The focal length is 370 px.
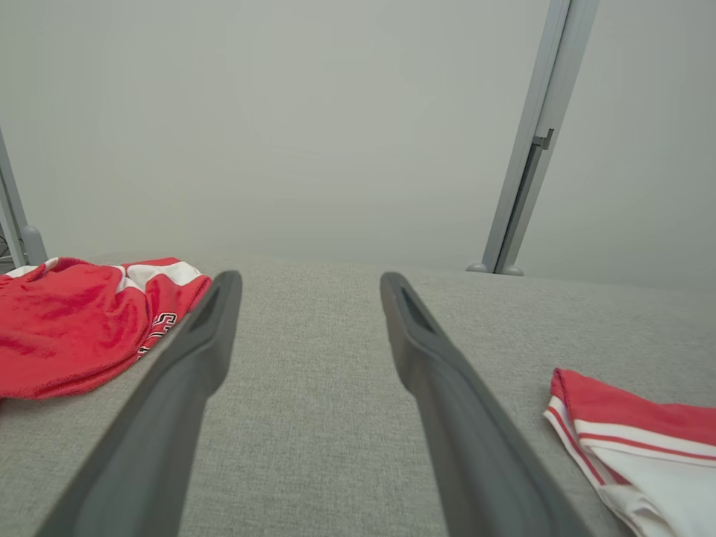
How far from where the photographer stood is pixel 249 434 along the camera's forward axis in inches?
8.57

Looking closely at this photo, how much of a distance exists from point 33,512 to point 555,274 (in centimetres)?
83.2

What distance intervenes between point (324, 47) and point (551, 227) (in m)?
0.53

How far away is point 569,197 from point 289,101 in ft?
1.75

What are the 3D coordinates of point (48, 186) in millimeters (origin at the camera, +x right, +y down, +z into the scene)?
(-648, -171, 687)

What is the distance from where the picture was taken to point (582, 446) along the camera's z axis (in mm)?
228

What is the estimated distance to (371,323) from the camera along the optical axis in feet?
1.07

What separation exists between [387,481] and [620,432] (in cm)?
14.4

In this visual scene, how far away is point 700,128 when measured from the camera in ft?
2.07

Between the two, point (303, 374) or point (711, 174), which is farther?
point (711, 174)

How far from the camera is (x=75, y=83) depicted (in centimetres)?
59.3

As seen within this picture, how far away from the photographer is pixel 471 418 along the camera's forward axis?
0.07 metres

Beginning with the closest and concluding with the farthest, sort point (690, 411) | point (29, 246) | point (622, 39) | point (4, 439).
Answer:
point (4, 439) → point (690, 411) → point (622, 39) → point (29, 246)

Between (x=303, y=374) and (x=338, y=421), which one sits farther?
(x=303, y=374)

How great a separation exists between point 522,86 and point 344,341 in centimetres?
54.6

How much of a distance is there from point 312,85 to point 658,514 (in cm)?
64.1

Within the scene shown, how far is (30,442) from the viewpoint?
196mm

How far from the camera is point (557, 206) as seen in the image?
27.80 inches

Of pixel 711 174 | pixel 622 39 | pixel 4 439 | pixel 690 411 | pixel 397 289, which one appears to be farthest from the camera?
pixel 711 174

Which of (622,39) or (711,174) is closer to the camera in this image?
(622,39)

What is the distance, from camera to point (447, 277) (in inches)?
16.97

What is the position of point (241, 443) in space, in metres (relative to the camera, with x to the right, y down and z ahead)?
(-0.069, 0.104, 0.213)

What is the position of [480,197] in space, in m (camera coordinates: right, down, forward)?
(0.225, -0.131, 0.695)
